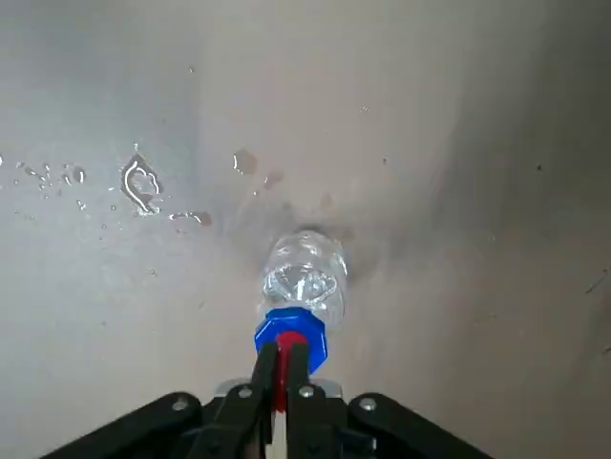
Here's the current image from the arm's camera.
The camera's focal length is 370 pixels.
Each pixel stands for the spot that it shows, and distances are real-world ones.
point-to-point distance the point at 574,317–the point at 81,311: 0.390 m.
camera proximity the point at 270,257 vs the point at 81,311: The point at 270,257.
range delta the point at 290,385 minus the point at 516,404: -0.185 m.
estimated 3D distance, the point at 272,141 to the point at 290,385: 0.178 m.
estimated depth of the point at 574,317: 0.274 m.
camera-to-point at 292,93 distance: 0.243 m.
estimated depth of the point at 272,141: 0.254 m.
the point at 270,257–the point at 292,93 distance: 0.110 m.
